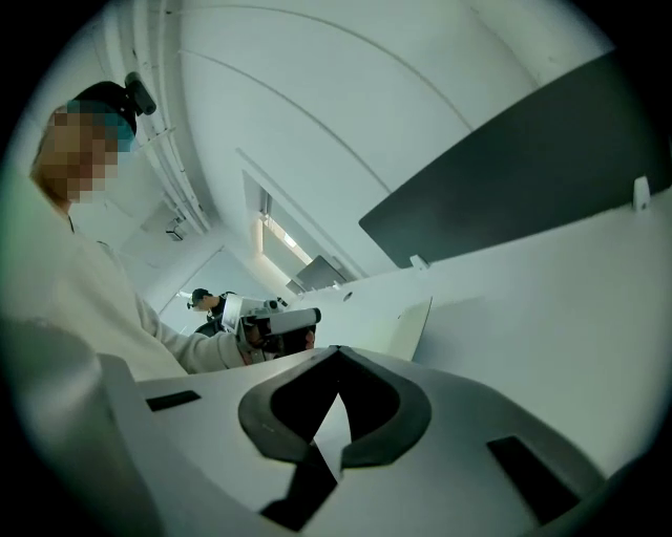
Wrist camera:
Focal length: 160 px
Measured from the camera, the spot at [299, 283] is 1829 millimeters away.
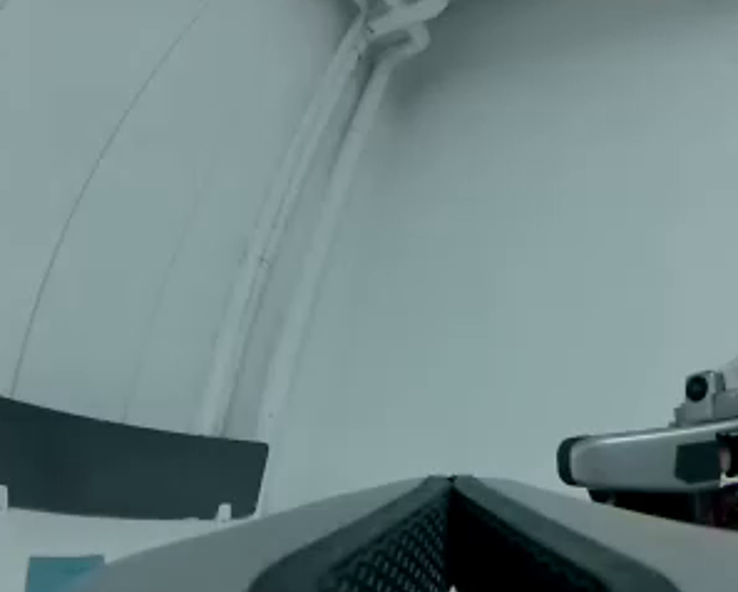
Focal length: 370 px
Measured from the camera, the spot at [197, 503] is 980 millimeters away.
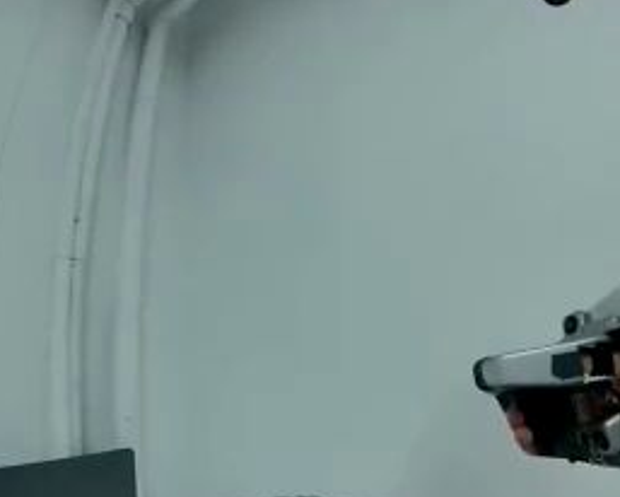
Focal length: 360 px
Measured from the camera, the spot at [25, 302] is 869 millimeters away.
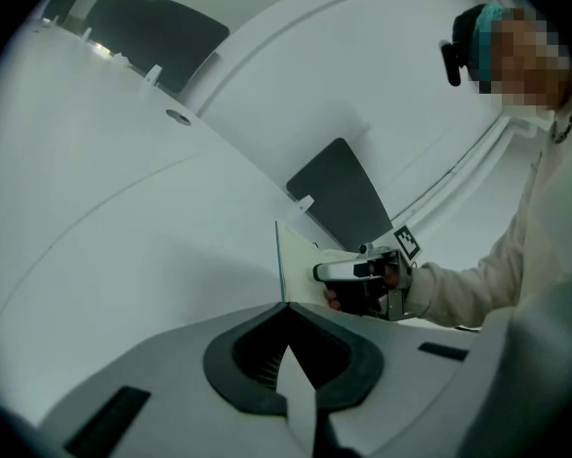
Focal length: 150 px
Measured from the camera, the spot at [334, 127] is 466 millimeters away.
